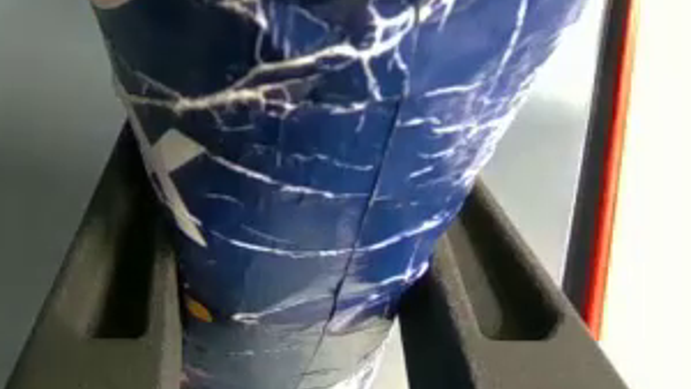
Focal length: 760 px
> Am I right that the spot at (616,19) is closer to the camera than the spot at (602,258), or not? Return a boolean.
False
> Am I right that the spot at (44,166) is closer to the camera than the spot at (613,102), or not? Return a boolean.
True
> Am I right that the spot at (620,1) is closer to the camera than the spot at (10,330), or not? Return a boolean.
False
